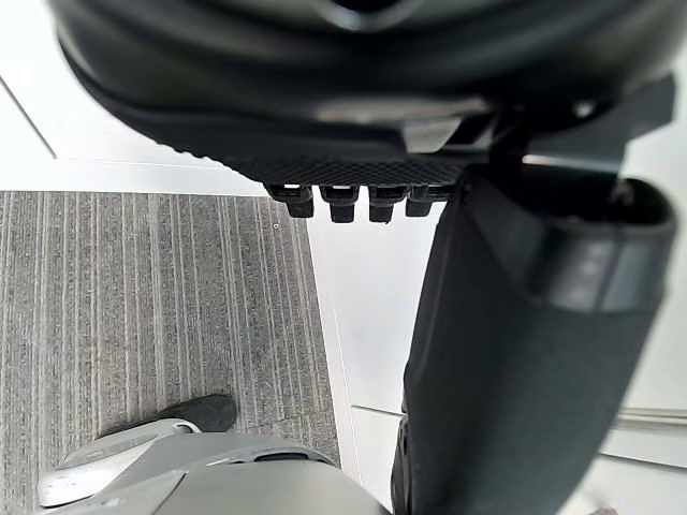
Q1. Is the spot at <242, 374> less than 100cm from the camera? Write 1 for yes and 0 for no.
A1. 1

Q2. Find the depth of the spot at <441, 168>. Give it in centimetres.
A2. 6.4cm

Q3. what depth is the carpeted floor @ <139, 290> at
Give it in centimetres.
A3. 54.6cm

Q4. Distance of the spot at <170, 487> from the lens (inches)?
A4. 4.8in

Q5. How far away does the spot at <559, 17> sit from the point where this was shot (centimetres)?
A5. 3.9cm

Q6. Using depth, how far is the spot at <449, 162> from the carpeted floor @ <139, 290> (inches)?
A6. 24.6in

